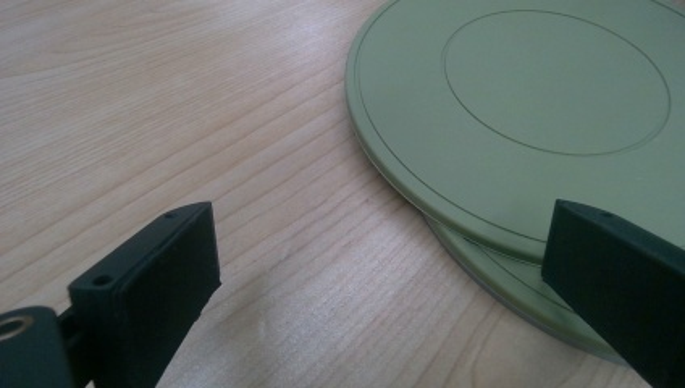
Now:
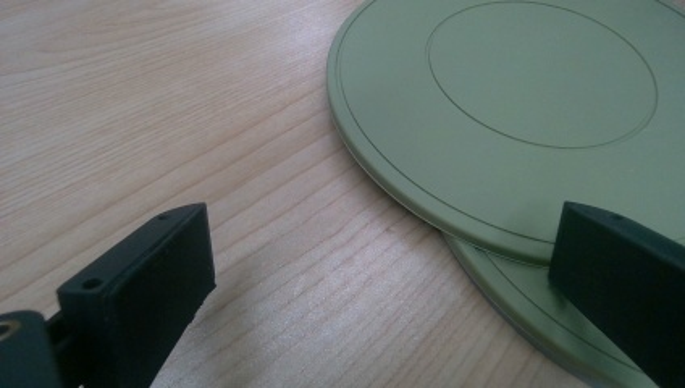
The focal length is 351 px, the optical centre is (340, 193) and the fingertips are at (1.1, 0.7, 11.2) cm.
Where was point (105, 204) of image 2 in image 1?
[114, 184]
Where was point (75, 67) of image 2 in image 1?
[85, 65]
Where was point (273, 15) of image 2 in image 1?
[266, 14]
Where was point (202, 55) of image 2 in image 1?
[201, 52]
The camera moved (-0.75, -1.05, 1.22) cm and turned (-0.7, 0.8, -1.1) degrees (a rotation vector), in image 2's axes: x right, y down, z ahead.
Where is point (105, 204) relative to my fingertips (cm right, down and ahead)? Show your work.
Match in image 1: (114, 184)
Lens distortion: small
With the camera's turn undone = (114, 184) rotated by (0.7, -0.8, 1.1) degrees = (107, 175)
Parallax in y = 175 - 204 = -29 px
Pixels from centre = 175 - 193 = -18 px
Depth = (focal length × move down - pixels from centre × move ahead) / parallax = (351 × (-1.05) - (-18) × 1.22) / (-29) = (-368.55 - (-21.96)) / (-29) = -346.59 / (-29) = 12.0 cm
Right of the camera = (x - centre x) × depth / focal length = (105 - 340) × 12.0 / 351 = -8.0 cm
Down from the camera = (y - centre y) × depth / focal length = (204 - 193) × 12.0 / 351 = 0.4 cm
From the fingertips = (right, down, depth) - fingertips = (-8.0, 0.4, 12.0) - (1.1, 0.7, 11.2) = (-9.1, -0.3, 0.8) cm
Would the fingertips close on that exact spot? no
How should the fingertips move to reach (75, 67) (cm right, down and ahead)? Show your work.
Match in image 1: (85, 65)
Lens distortion: small
With the camera's turn undone = (85, 65) rotated by (0.7, -0.8, 1.1) degrees = (79, 54)
Parallax in y = 54 - 67 = -13 px
Pixels from centre = 54 - 193 = -139 px
Depth = (focal length × move down - pixels from centre × move ahead) / parallax = (351 × (-1.05) - (-139) × 1.22) / (-13) = (-368.55 - (-169.58)) / (-13) = -198.97 / (-13) = 15.3 cm
Right of the camera ≈ -11.7 cm
Down from the camera ≈ -5.6 cm
From the fingertips = (right, down, depth) - fingertips = (-11.7, -5.6, 15.3) - (1.1, 0.7, 11.2) = (-12.8, -6.3, 4.1) cm
Would the fingertips close on that exact spot? no
